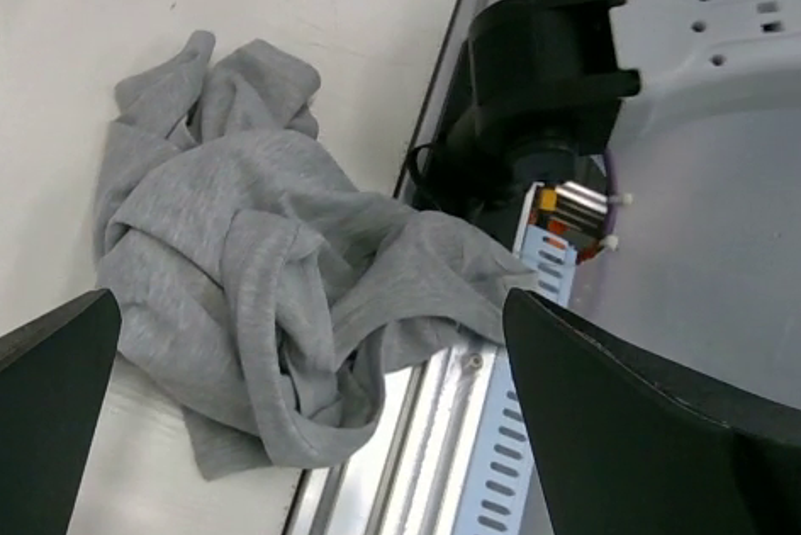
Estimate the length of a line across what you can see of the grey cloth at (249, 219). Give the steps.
True span ~ 23.8 cm
Endpoints: (139, 75), (384, 396)
Span in the image = sqrt((384 - 139)**2 + (396 - 75)**2) = 404 px
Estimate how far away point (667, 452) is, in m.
0.081
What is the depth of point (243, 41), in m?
0.450
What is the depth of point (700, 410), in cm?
8.1
